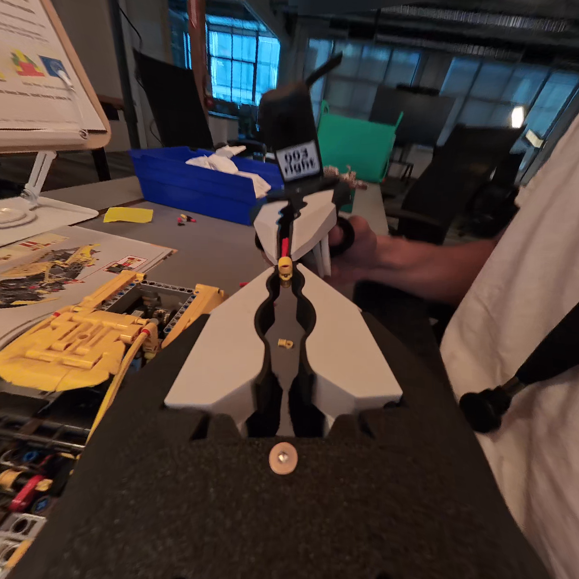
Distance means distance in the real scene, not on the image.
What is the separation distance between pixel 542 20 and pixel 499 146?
518.9 cm

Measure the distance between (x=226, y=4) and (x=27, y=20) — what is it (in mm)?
6227

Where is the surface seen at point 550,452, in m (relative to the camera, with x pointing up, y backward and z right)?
(-0.104, -0.156, 0.167)

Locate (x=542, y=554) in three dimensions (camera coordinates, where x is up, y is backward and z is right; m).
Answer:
(-0.155, -0.142, 0.148)

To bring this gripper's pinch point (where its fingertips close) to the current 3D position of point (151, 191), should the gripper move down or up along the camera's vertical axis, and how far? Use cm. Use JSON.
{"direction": "up", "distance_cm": 20.5}

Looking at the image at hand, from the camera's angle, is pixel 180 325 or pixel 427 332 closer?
pixel 180 325

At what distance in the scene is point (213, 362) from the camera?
0.07 meters

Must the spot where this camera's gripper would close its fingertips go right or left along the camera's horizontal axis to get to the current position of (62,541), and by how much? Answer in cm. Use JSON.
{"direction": "left", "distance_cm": 4.0}

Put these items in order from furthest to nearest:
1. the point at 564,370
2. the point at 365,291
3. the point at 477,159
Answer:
the point at 477,159 > the point at 365,291 > the point at 564,370

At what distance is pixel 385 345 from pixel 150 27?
6.43 metres

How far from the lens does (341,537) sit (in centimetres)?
4.0

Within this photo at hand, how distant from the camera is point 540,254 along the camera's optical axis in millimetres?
211

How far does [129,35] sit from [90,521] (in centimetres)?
595.9

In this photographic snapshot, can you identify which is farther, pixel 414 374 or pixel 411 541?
pixel 414 374

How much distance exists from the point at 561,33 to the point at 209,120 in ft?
18.67

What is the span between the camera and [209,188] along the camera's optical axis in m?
0.50

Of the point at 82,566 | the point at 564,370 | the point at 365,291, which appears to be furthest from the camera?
the point at 365,291

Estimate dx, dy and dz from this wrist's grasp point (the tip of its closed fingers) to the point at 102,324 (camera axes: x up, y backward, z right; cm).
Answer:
(-3.9, -1.9, -13.2)

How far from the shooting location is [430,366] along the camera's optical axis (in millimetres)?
248

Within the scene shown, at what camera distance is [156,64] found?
1.13 metres

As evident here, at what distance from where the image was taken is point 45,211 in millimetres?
437

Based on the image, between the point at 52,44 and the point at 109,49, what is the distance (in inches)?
195.69

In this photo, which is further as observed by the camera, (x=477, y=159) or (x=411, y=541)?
(x=477, y=159)

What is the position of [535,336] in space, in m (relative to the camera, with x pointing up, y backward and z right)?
(-0.039, -0.201, 0.204)

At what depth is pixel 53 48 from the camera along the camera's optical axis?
1.186 ft

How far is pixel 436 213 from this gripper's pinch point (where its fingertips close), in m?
1.15

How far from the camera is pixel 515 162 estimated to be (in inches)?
103.24
